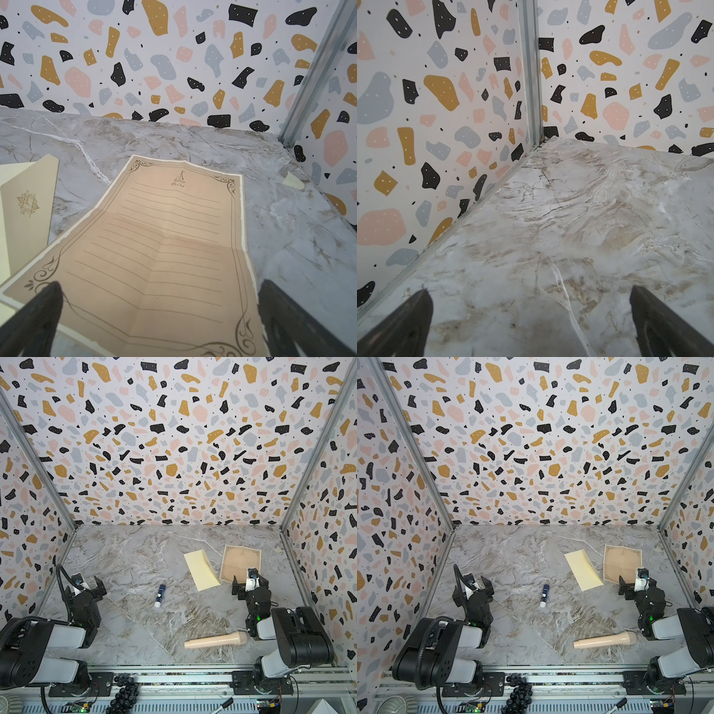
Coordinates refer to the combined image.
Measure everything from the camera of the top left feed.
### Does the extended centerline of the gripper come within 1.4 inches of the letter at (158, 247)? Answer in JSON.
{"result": false}

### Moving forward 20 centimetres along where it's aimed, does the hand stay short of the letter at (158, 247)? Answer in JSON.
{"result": false}

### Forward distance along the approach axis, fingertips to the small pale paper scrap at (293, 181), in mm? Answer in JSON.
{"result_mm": 230}

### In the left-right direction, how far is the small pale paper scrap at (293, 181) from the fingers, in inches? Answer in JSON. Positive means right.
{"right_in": 8.8}

